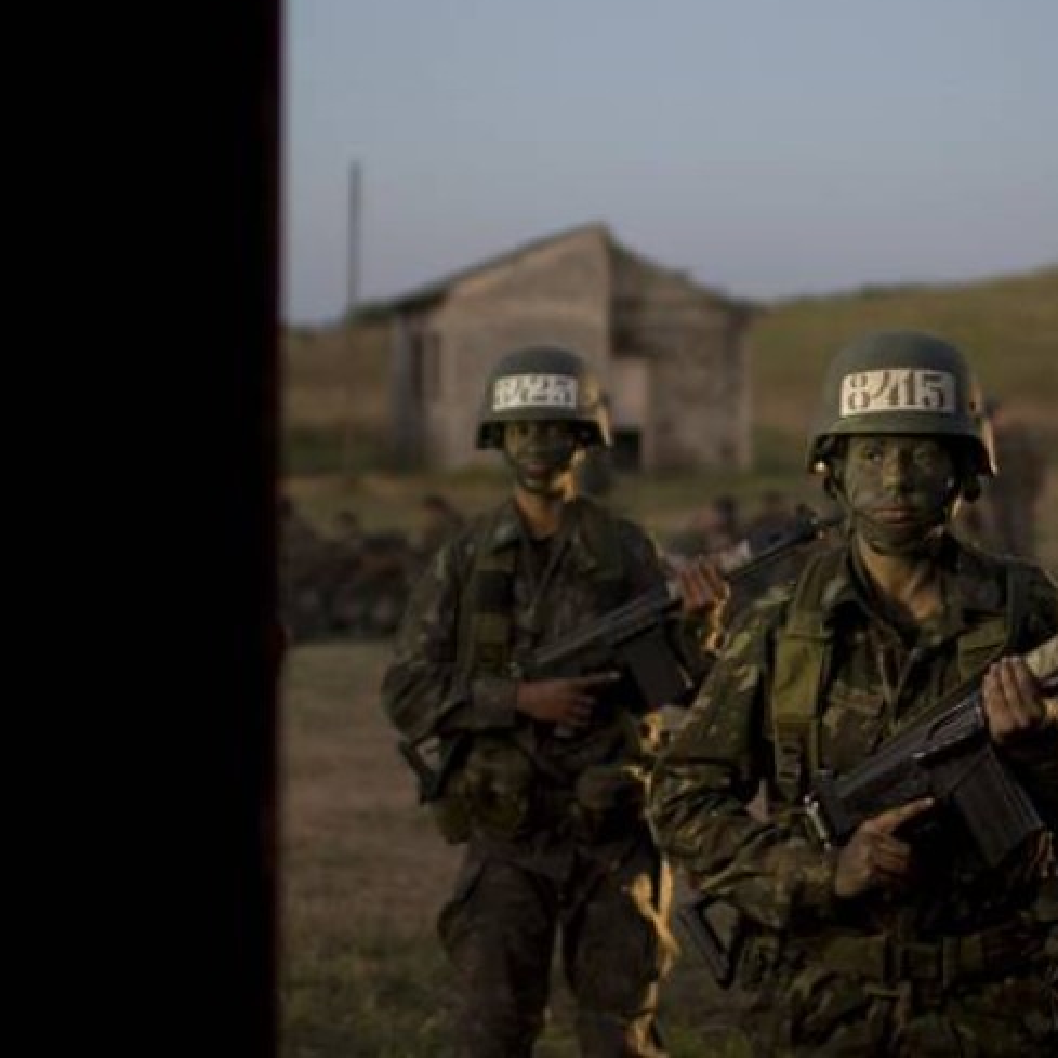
Any idea how far the combat helmet at x=901, y=397 is from the assault rifle at x=968, y=747? 0.59 meters
wondering how long the combat helmet at x=901, y=397 is 0.26 meters
